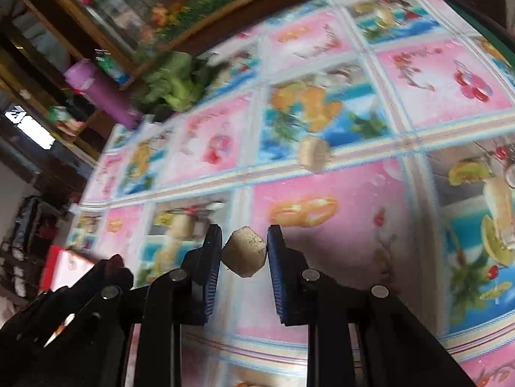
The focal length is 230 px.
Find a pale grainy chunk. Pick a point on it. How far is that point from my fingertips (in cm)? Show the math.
Where the fingertips would meet: pixel (245, 235), depth: about 12.9 cm
Pale grainy chunk: pixel (243, 253), depth: about 11.3 cm
Ahead = object depth - fingertip depth = 11.3 - 12.9 = -1.6 cm
Right of the fingertips: about -0.1 cm
Down from the fingertips: about 0.6 cm
Straight-line distance = sqrt(ahead^2 + right^2 + down^2) = sqrt((-1.6)^2 + (-0.1)^2 + 0.6^2) = 1.7 cm
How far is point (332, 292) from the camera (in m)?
0.067
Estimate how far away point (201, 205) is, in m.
0.224
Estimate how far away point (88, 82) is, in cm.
38.7
